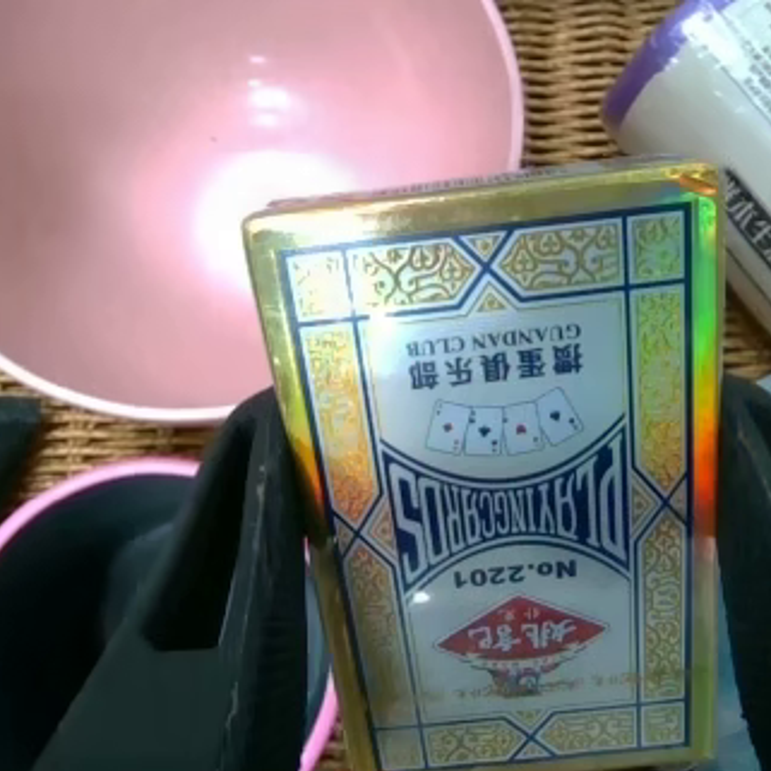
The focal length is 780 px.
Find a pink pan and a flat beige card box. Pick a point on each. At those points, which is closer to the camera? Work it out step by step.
Pink pan: at (42, 628), depth ≈ 19.6 cm
Flat beige card box: at (498, 469), depth ≈ 11.2 cm
Compare the depths: 11.2 < 19.6
Closer: flat beige card box
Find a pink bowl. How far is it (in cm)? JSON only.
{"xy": [200, 166], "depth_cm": 24.6}
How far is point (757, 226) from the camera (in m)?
0.21
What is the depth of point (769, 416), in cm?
11.0
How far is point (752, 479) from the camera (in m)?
0.10
